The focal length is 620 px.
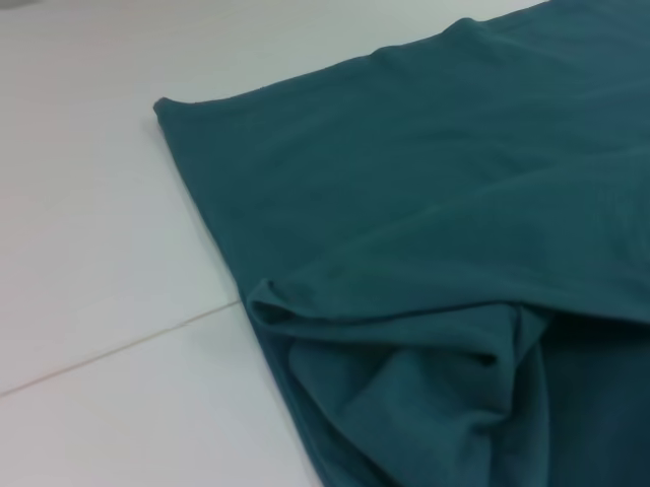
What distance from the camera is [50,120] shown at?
0.486 metres

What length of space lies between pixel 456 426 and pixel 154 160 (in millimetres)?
278

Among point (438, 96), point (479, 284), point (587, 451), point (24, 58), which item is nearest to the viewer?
point (587, 451)

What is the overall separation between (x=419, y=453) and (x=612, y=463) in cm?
6.6

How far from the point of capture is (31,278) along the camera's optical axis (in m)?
0.339

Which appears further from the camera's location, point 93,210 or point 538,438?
point 93,210

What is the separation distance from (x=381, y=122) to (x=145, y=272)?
186 mm

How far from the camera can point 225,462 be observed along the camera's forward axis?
9.36 inches

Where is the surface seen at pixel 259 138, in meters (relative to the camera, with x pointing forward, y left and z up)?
(0.416, 0.040, 0.074)

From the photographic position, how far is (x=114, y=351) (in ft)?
0.951

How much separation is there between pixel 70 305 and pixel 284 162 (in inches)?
6.00

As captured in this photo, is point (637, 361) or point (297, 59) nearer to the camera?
point (637, 361)

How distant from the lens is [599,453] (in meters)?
0.219

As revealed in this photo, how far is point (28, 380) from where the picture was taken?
282 mm

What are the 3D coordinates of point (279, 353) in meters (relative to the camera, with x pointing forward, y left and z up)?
(0.274, 0.017, -0.047)

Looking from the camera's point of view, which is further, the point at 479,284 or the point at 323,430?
the point at 479,284

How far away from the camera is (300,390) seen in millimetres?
258

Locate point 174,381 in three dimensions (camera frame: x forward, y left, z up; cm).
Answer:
(27.1, 6.3, -5.9)

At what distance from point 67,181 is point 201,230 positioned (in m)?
0.120

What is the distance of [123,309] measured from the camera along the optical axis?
0.310 meters

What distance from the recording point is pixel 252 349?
279 mm

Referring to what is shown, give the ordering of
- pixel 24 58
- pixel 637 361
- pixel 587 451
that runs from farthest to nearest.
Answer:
pixel 24 58
pixel 637 361
pixel 587 451
